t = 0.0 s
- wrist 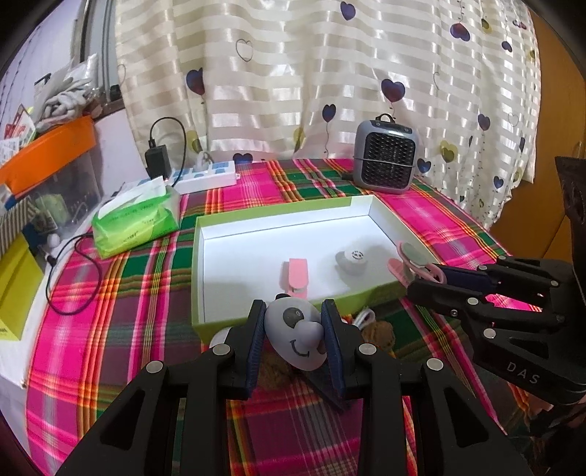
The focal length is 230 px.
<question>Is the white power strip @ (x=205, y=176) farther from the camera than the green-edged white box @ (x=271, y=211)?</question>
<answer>yes</answer>
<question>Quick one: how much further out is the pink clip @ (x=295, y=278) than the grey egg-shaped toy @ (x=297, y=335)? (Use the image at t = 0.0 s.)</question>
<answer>Estimated 97mm.</answer>
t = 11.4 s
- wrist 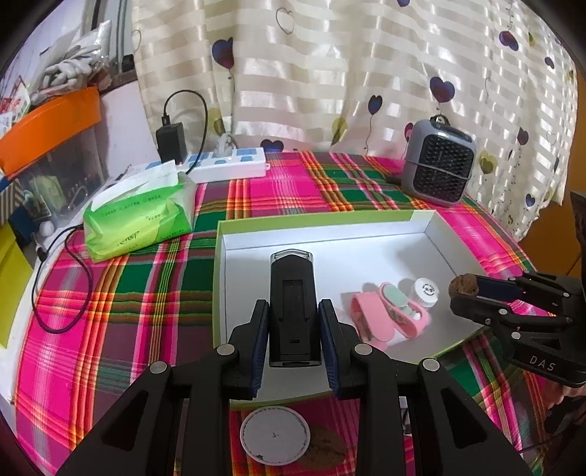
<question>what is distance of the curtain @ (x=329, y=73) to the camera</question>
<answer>That's 319mm.</answer>
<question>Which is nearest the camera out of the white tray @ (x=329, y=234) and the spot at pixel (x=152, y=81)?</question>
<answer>The white tray @ (x=329, y=234) is the nearer one.</answer>
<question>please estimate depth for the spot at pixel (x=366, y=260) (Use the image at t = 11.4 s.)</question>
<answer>It's about 214mm away.</answer>
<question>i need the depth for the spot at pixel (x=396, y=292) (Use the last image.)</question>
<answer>It's 160mm away.</answer>
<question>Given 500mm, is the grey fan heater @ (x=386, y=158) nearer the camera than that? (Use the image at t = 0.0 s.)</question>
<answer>yes</answer>
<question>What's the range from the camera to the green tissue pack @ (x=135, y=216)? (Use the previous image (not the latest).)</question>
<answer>Approximately 259mm.</answer>
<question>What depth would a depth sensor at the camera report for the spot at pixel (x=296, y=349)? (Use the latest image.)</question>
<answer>About 101mm.</answer>
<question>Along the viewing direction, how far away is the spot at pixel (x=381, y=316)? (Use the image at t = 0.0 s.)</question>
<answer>199mm, roughly.</answer>
